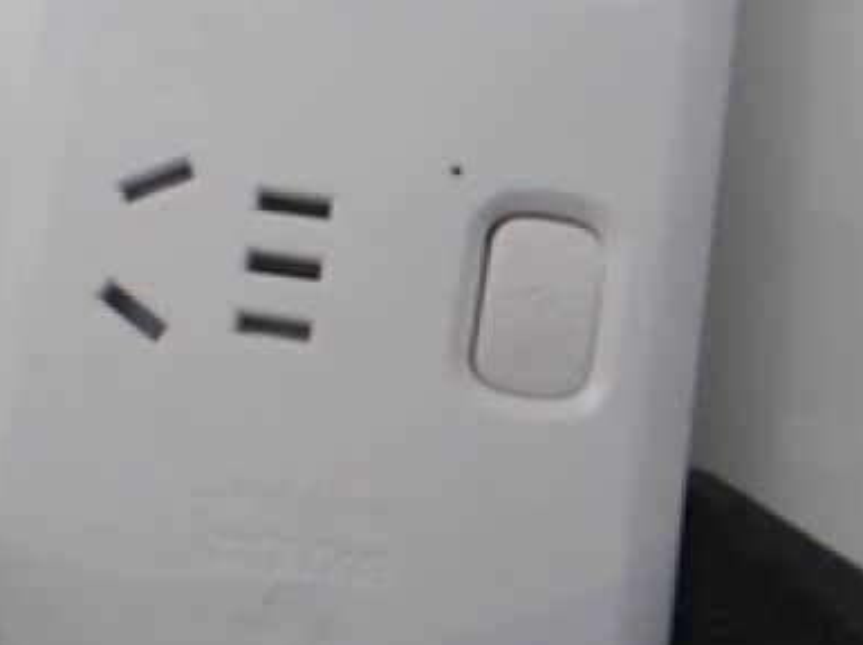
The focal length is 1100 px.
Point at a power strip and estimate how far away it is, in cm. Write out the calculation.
Location: (321, 424)
Opposite edges: (21, 266), (699, 338)
Apparent size = sqrt((699 - 21)**2 + (338 - 266)**2) = 682 px
Actual size ~ 6.6 cm
Depth = focal length * actual size / apparent size = 1100 * 6.6 / 682 = 10.6 cm
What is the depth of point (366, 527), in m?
0.101
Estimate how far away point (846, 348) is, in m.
0.135
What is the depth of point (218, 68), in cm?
11.0
